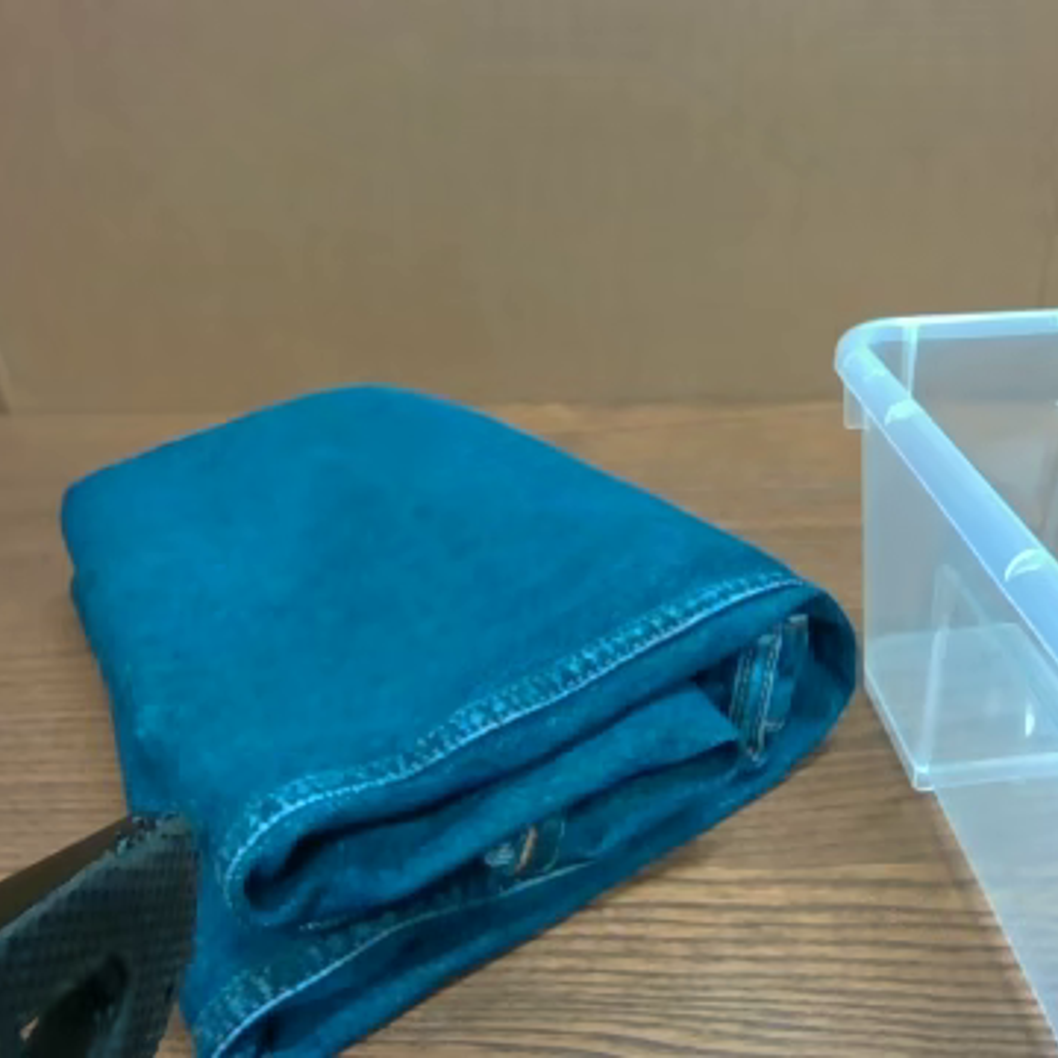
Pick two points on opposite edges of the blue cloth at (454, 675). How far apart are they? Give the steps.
Physical size ≈ 20.8 cm
Opposite edges: (128, 791), (773, 562)
Apparent size = √((773 - 128)² + (791 - 562)²) = 684 px
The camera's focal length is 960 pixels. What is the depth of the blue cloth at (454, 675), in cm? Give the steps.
Distance = focal length × physical size / apparent size = 960 × 20.8 / 684 = 29.2 cm
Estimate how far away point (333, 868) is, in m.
0.23
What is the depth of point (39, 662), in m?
0.40
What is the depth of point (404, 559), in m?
0.35
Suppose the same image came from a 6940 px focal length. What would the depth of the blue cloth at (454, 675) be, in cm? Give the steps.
Distance = focal length × physical size / apparent size = 6940 × 20.8 / 684 = 211.0 cm
